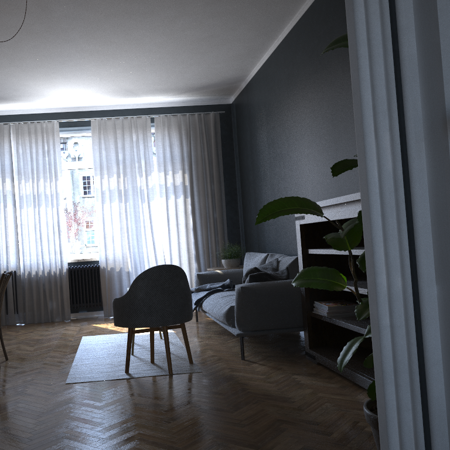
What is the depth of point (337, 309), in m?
3.74
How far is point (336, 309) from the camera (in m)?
3.73
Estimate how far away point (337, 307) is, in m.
3.73
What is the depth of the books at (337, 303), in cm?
373.7
